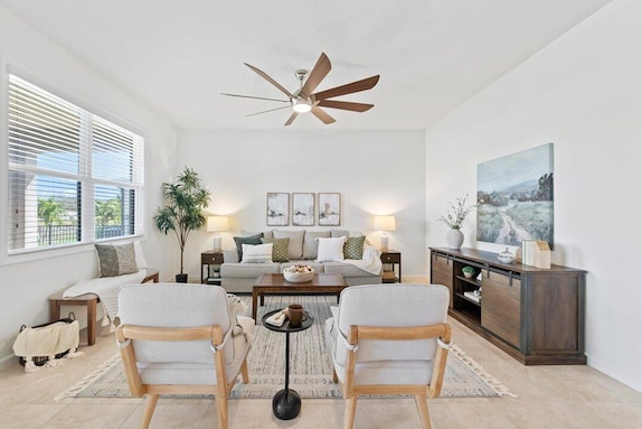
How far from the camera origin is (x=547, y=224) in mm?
2815

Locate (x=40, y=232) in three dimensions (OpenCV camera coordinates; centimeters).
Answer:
(-273, 18, 272)

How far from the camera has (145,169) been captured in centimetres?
449

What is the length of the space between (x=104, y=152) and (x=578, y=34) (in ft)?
17.1

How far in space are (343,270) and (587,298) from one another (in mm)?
2802

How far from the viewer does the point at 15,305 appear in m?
2.36

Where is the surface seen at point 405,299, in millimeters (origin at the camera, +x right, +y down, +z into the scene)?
(429, 437, 1458)

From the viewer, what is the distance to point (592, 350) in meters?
2.43

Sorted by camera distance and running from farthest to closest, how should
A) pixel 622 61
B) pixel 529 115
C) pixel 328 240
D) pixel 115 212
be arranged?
pixel 328 240 → pixel 115 212 → pixel 529 115 → pixel 622 61

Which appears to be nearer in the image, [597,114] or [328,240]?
[597,114]

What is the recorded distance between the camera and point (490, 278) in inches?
116

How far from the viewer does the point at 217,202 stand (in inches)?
217

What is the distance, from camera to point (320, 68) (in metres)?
2.37

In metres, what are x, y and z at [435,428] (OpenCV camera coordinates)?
(0.70, 1.31, 1.73)

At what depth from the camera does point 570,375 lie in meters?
2.31

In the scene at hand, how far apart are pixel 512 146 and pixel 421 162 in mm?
2404

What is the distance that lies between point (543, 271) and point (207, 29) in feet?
11.8

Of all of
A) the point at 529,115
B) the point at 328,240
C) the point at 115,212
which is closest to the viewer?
the point at 529,115

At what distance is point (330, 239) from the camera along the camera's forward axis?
495 cm

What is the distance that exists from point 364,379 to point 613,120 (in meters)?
2.73

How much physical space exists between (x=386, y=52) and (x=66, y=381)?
13.1ft

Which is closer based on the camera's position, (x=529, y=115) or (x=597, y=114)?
(x=597, y=114)

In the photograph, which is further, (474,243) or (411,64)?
(474,243)
